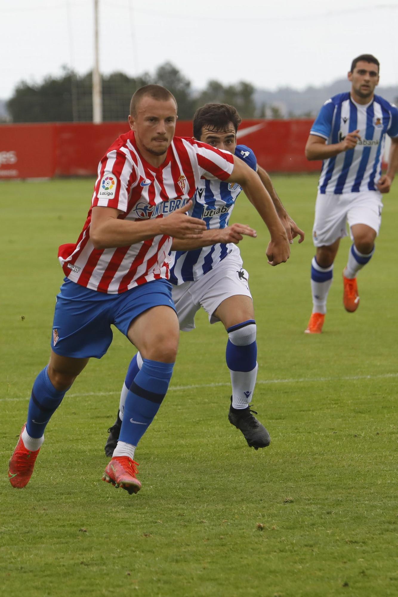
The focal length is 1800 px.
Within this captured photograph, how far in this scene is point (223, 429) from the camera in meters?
10.7

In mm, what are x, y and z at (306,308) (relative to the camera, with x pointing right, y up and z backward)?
(1217, -116, -20250)

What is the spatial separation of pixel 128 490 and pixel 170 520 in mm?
248

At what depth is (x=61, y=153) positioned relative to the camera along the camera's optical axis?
2511 inches

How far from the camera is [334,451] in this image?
375 inches

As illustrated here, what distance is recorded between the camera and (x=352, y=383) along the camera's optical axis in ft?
42.3

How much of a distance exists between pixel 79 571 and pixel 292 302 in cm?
1487

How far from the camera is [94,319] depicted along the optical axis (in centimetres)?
837

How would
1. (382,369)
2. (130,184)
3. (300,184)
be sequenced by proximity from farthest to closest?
(300,184) > (382,369) > (130,184)

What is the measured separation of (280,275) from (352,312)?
6180mm

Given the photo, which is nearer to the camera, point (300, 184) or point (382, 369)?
point (382, 369)

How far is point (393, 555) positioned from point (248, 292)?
165 inches

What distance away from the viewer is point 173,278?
10664 mm

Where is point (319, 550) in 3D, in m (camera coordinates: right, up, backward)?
(0.45, -0.94, -6.72)

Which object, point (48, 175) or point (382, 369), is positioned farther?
point (48, 175)

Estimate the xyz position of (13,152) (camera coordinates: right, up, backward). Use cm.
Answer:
(-646, 507, -6253)

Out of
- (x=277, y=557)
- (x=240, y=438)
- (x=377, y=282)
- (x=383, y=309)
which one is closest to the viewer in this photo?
(x=277, y=557)

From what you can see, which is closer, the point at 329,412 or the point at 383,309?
the point at 329,412

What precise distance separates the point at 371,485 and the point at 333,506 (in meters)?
0.62

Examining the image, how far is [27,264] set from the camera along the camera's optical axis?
27578mm

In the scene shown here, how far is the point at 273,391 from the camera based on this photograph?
41.5ft

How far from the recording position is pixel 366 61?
16828 millimetres

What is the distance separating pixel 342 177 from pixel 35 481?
9.51m
